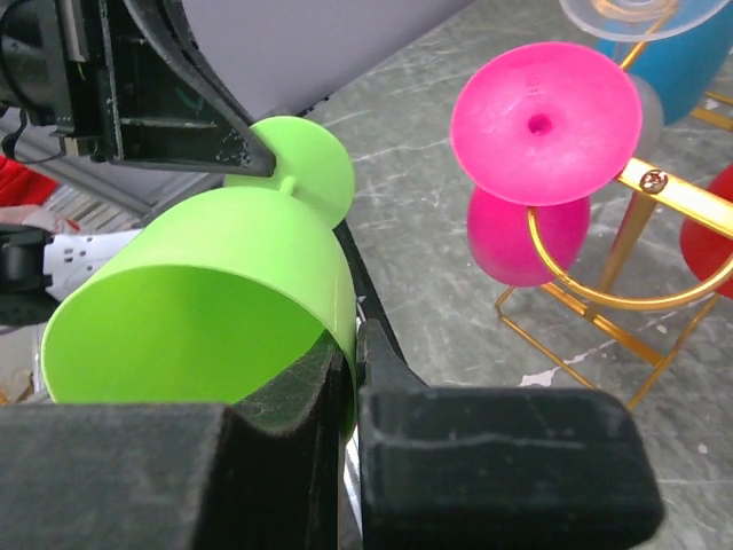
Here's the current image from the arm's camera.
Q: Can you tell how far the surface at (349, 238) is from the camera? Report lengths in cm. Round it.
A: About 61 cm.
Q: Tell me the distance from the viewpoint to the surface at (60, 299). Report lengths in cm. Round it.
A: The depth is 46 cm.
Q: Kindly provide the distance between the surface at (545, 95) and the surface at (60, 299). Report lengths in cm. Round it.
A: Estimated: 49 cm.
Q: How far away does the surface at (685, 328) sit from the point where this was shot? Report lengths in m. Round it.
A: I'd say 0.44 m.
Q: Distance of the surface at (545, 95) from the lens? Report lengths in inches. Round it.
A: About 8 in.
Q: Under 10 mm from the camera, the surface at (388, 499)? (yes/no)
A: no
